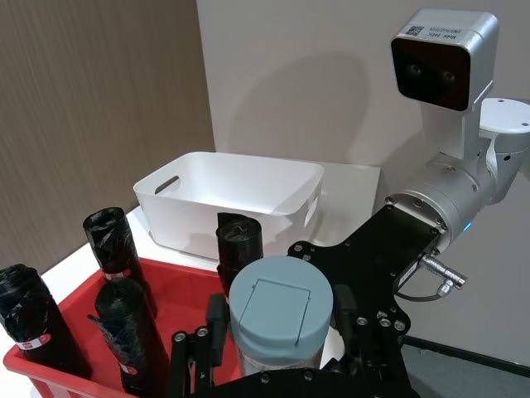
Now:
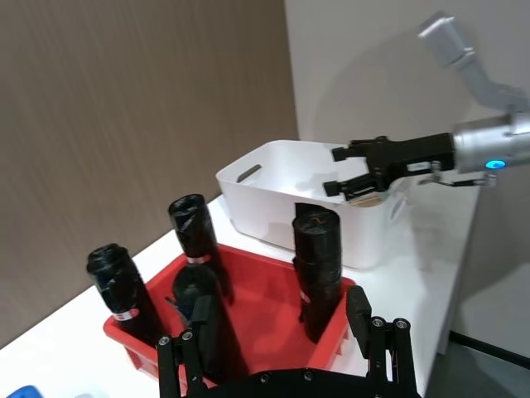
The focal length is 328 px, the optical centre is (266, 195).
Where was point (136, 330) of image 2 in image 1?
[45, 358]
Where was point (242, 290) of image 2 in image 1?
[165, 303]
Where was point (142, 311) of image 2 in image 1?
[54, 336]
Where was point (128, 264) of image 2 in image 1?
[38, 286]
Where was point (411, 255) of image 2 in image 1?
hidden
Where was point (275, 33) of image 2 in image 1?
[191, 45]
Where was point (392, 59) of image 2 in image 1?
[301, 78]
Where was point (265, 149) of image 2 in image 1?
[182, 161]
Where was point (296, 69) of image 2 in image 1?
[213, 81]
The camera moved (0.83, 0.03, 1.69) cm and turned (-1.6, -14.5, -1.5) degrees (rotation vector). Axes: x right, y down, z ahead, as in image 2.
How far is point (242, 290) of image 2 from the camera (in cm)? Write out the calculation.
Match in image 1: (165, 303)
Lens distortion: small
With the camera's turn undone = (165, 303) rotated by (1.6, 14.5, 1.5) degrees = (249, 287)
Shift in x = 249 - 242 = 7 px, too small to triangulate
Depth by eye ≈ 46.8 cm
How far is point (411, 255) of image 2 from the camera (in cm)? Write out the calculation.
Match in image 1: hidden, so can't triangulate
Depth by eye ≈ 49.8 cm
